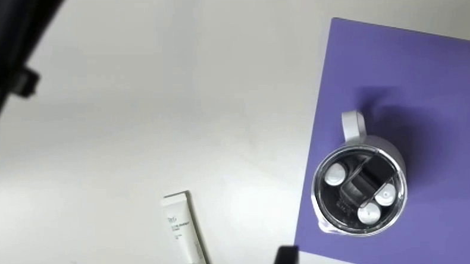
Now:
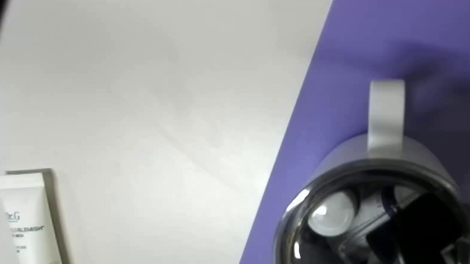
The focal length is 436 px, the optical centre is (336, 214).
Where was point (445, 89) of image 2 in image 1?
[389, 105]
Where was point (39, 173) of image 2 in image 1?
[183, 193]
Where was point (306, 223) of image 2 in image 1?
[323, 180]
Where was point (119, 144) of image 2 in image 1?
[222, 169]
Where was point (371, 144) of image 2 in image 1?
[346, 139]
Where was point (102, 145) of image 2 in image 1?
[213, 171]
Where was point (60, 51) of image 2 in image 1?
[187, 126]
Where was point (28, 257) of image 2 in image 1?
[182, 240]
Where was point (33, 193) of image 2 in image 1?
[181, 205]
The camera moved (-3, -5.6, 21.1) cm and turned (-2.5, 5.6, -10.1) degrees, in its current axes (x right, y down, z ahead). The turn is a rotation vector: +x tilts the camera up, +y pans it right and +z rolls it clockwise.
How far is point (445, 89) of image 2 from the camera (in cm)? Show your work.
Same point in image 1: (389, 105)
Lens distortion: small
Without the rotation = (389, 105) rotated by (2.5, -5.6, 10.1) degrees = (367, 93)
Shift in x = 367 - 445 = -78 px
Pixels from centre = 367 - 336 = 31 px
Depth = (focal length × move right - pixels from centre × move ahead) / shift = (436 × (-3) - 31 × 21.1) / (-78) = (-1308 - 654.1) / (-78) = -1962.1 / (-78) = 25.2 cm
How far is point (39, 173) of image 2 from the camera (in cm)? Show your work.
Same point in image 1: (183, 193)
Lens distortion: small
Without the rotation = (183, 193) rotated by (2.5, -5.6, 10.1) degrees = (141, 141)
Shift in x = 141 - 39 = 102 px
Pixels from centre = 141 - 336 = -195 px
Depth = (focal length × move right - pixels from centre × move ahead) / shift = (436 × (-3) - (-195) × 21.1) / 102 = (-1308 - (-4114.5)) / 102 = 2806.5 / 102 = 27.5 cm
